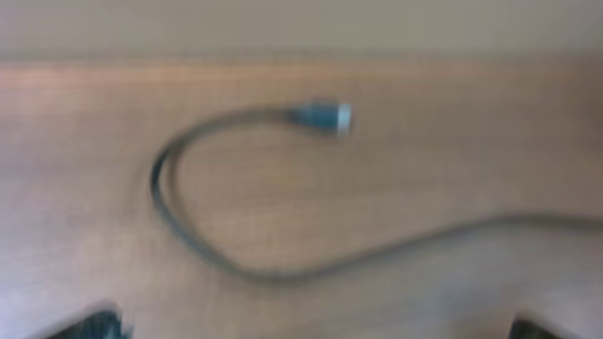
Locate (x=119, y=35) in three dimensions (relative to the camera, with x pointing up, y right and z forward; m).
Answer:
(0.098, -0.133, 0.304)

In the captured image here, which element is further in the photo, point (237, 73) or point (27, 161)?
point (237, 73)

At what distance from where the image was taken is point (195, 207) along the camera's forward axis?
0.893ft

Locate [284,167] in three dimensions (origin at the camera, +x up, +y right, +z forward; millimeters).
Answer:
(1, -13, 302)

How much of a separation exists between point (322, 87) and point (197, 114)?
10.9 cm

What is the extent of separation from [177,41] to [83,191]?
0.135 meters

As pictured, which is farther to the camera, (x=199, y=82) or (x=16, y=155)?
(x=199, y=82)

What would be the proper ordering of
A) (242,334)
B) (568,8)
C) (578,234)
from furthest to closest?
(568,8) → (578,234) → (242,334)

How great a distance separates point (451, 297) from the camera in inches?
10.72

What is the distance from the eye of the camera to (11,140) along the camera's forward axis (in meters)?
0.272

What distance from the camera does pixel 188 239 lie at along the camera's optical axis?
0.259m

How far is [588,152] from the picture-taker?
0.381 metres

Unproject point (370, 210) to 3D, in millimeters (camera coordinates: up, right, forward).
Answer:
(-31, 52, 297)

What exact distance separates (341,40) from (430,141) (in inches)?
4.69

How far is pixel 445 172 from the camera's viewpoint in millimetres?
331

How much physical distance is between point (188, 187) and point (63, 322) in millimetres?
106

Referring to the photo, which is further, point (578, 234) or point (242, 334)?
point (578, 234)

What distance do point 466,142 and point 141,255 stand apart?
0.277 metres

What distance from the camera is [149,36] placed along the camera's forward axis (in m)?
0.310

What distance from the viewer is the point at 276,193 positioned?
28.9 cm

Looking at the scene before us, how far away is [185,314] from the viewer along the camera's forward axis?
23.5 centimetres

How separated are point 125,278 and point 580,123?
0.439 meters

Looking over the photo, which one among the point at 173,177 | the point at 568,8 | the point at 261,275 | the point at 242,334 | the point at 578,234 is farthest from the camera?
the point at 568,8
